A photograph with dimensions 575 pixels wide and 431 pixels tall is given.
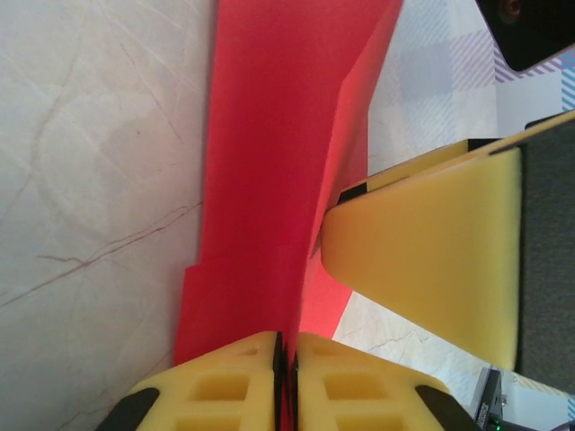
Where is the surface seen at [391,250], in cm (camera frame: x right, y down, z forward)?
(2.1, 0.7, 6.7)

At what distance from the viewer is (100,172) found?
0.07m

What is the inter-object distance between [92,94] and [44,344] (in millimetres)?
46

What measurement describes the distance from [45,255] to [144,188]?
23 millimetres

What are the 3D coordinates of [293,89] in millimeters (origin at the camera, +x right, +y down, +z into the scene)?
(3, -36, 100)

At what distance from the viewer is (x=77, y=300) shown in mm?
65

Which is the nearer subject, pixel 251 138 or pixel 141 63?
pixel 141 63

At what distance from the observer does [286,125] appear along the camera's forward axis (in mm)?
100

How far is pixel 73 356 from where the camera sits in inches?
2.53

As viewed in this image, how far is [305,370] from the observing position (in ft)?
0.22

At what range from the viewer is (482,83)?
413 mm

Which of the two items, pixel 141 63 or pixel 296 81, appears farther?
pixel 296 81

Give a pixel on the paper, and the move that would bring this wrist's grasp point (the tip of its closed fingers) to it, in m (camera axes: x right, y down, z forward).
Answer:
(269,162), offset (-0.004, -0.050, 0.006)

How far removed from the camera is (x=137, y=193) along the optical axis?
74 mm

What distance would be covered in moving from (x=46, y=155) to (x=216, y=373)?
5.1 centimetres

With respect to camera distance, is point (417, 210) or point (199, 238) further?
point (199, 238)

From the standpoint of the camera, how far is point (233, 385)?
69 mm
